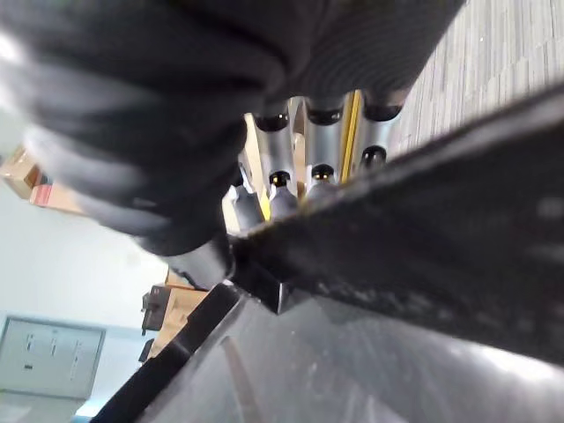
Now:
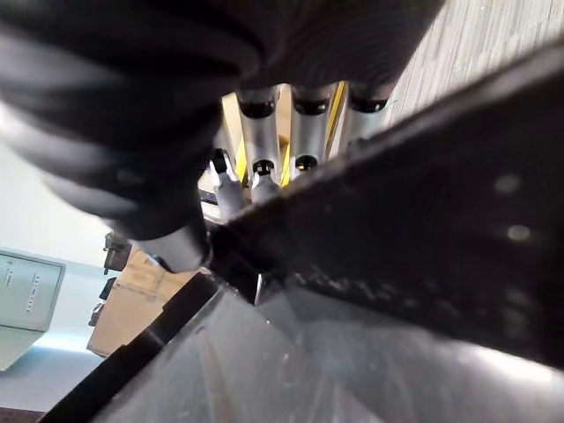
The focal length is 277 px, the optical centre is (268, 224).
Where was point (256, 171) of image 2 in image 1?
moved
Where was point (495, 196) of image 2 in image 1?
on the gripper
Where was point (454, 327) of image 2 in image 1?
on the gripper
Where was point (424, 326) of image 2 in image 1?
on the gripper
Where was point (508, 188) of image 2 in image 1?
on the gripper
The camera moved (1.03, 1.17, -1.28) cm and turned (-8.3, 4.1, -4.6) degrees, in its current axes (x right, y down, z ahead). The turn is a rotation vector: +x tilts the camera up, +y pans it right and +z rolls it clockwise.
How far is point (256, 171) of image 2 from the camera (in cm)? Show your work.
Same point in image 1: it moved, so can't triangulate
Depth: about 13.7 cm
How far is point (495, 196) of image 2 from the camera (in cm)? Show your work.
Same point in image 1: it moves with the camera, so can't triangulate
Depth: about 4.4 cm
